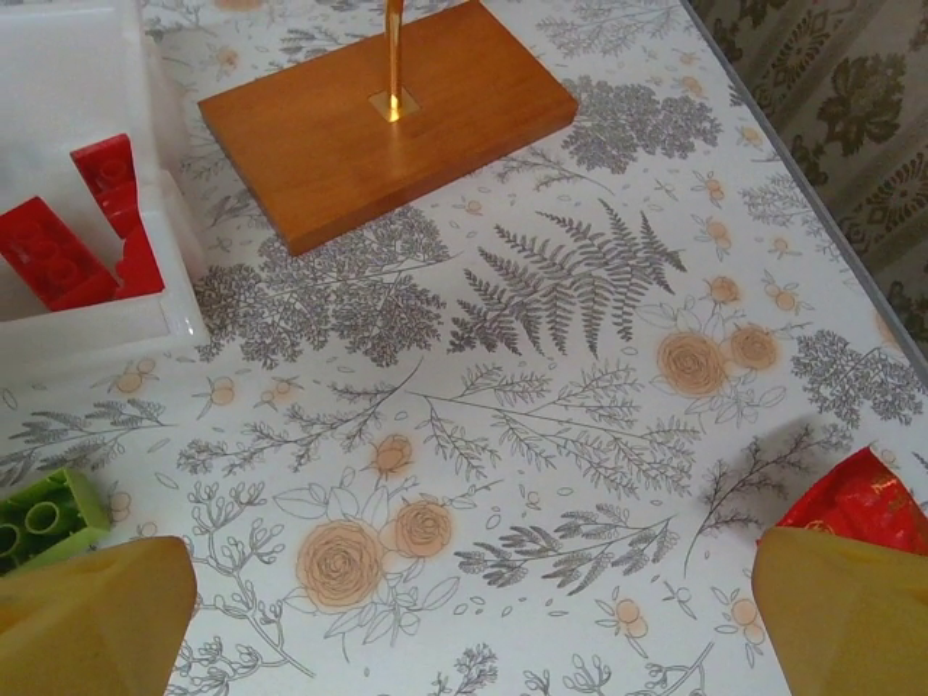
The red rectangular plastic brick @ (39,247) sits 30.8 centimeters from the gripper's fingertips.
The left/right displacement of the orange-brown board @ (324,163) relative to the tool tip is 8.4 centimeters to the left.
To bring the fingertips to the white plastic three-compartment tray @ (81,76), the gripper must move 21.2 centimeters to the left, 7.7 centimeters up and 27.5 centimeters forward.
Along where the gripper points, the separation between its tips and the orange-brown board is 28.0 centimeters.
From the wrist cam's viewpoint, getting the tool on the orange-brown board means going up.
